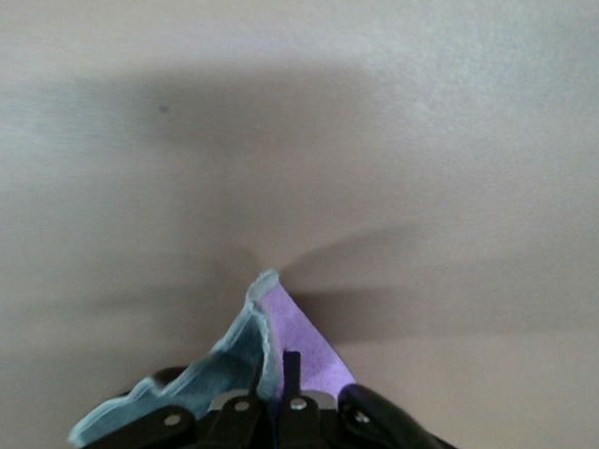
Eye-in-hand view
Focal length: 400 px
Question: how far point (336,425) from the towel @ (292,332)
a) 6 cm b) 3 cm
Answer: a)

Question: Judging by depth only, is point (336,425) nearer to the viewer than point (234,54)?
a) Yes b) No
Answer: a)

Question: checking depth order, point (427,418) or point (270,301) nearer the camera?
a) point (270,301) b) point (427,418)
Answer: a)

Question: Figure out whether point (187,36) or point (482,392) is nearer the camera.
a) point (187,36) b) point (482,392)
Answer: a)

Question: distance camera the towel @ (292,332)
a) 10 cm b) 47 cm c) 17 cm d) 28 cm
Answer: c)

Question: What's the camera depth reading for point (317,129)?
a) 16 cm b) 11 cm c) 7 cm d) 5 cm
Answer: a)

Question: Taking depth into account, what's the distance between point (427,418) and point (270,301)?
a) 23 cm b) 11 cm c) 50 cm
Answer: b)

